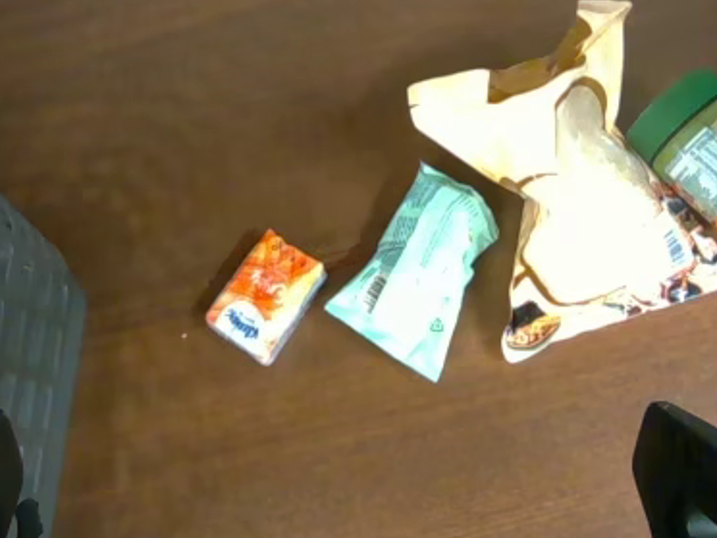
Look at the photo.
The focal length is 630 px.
From the camera's view, if a tape measure were pulled out from the jar to reach the gripper, which way would it extend, right or left?
(A) left
(B) right
A

Measured horizontally, which side edge of the photo is a longer distance from the green lid: right or left?
(A) right
(B) left
B

Assuming grippers parked at each side edge of the image and the closer one picks things up, will the left gripper pick up the green lid?
(A) yes
(B) no
B

Should the gripper head left in the camera's view if it wants to get sideways closer to the jar?
(A) yes
(B) no
B

